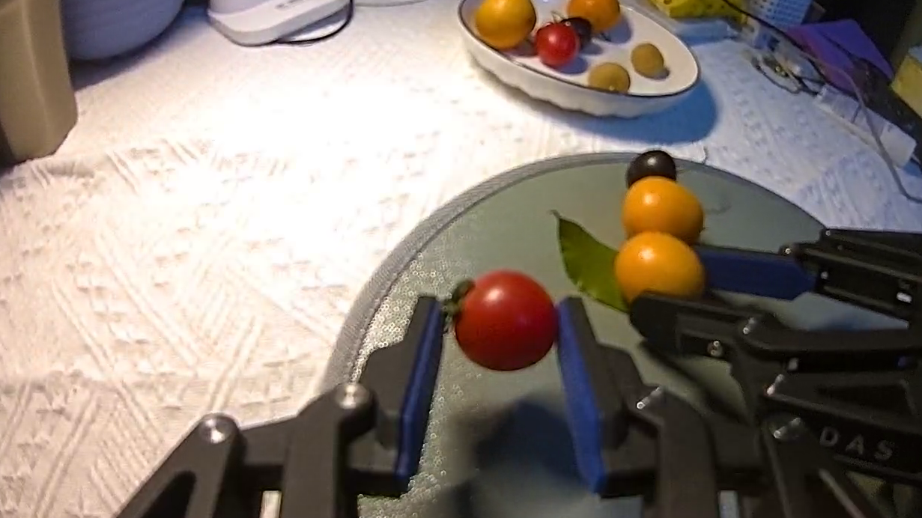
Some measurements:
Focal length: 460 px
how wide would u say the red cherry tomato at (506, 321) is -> roughly 2.7 centimeters
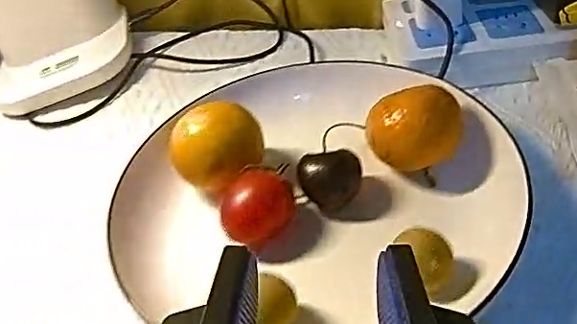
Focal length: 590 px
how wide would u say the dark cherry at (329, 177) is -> roughly 2.8 centimeters
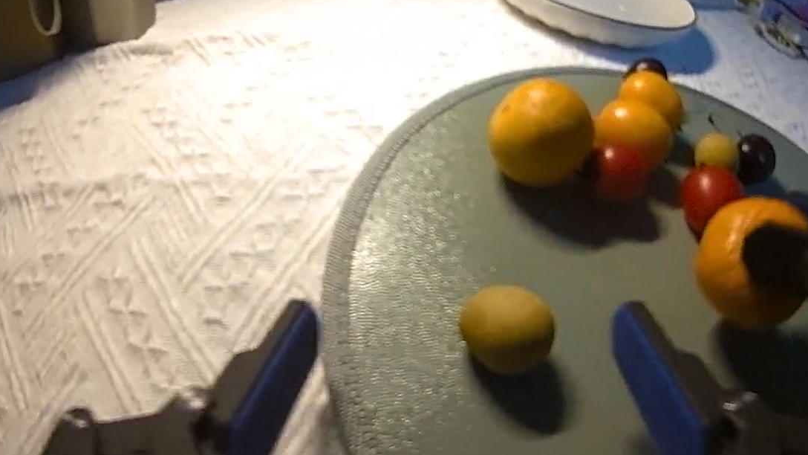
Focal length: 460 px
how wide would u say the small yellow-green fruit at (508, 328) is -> roughly 2.6 centimeters
